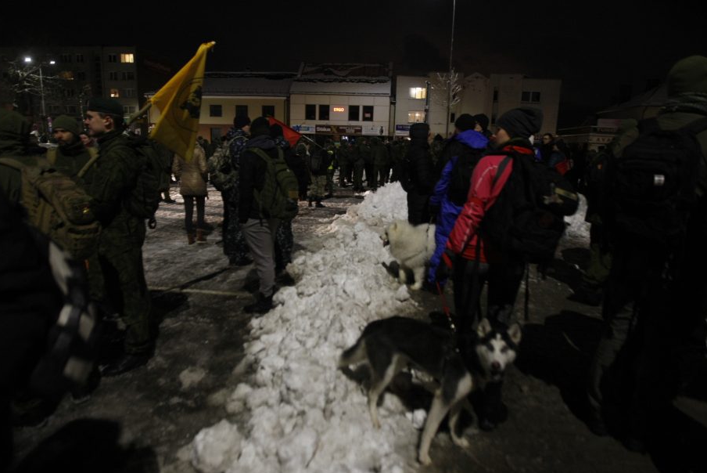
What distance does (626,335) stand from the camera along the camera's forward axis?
115 inches

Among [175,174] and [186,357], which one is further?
[175,174]

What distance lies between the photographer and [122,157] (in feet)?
12.0

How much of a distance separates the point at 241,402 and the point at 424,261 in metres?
3.59

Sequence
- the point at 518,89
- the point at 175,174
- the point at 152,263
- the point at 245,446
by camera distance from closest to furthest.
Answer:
the point at 245,446, the point at 152,263, the point at 175,174, the point at 518,89

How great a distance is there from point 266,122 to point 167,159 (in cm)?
804

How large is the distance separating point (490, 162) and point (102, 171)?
10.8 ft

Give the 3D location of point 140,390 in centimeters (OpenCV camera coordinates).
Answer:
(-189, 137, 356)

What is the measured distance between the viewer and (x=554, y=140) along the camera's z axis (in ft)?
34.1

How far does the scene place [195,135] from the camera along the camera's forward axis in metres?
5.23

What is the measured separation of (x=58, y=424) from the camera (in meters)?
3.11

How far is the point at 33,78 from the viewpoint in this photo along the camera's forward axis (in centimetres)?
4667

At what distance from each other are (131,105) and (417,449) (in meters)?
78.5

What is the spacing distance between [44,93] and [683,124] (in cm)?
6186

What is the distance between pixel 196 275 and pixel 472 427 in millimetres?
4973

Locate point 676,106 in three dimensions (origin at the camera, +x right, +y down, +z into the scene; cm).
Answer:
(238, -95, 292)

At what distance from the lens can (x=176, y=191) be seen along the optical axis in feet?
54.6

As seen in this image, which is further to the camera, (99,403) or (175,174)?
(175,174)

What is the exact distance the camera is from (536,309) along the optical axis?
5.63 metres

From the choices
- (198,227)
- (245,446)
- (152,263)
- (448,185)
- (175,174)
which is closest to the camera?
(245,446)

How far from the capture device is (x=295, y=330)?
4.23 m

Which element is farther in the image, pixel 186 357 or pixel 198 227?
pixel 198 227

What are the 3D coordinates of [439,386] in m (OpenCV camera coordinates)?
(0.61, 1.06, 2.82)
